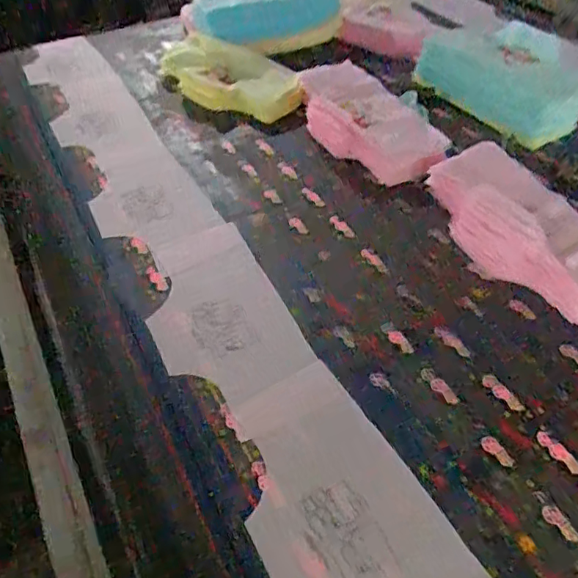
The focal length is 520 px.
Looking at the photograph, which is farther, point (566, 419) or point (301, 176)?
point (301, 176)

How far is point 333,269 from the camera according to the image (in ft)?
2.197

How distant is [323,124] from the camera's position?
87.6cm

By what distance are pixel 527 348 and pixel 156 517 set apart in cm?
42.2

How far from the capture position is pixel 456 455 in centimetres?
50.5

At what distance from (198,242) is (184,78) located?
0.493 metres

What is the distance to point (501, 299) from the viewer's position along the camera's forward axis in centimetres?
62.8

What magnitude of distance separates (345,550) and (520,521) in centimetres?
15.8

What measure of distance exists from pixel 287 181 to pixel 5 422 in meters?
1.120

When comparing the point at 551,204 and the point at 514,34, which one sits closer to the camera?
the point at 551,204

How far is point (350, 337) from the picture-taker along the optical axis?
0.599m

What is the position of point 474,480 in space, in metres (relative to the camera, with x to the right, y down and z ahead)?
(0.175, 0.181, 0.488)

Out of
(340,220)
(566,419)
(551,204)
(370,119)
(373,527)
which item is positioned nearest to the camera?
(373,527)

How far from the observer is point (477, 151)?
749mm

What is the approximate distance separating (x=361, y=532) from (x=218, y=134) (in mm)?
698

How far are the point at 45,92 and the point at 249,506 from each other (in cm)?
72.4

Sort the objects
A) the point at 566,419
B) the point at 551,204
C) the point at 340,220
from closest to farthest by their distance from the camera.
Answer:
the point at 566,419 → the point at 551,204 → the point at 340,220

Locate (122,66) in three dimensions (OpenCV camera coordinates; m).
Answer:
(-0.371, -0.496, 1.173)

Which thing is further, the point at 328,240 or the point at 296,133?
the point at 296,133

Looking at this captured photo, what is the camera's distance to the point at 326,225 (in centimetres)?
74.0

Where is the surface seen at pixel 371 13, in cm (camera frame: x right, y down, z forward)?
(21.8, -72.6, 137.6)

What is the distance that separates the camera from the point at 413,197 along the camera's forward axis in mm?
757

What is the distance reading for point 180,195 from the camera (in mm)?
802
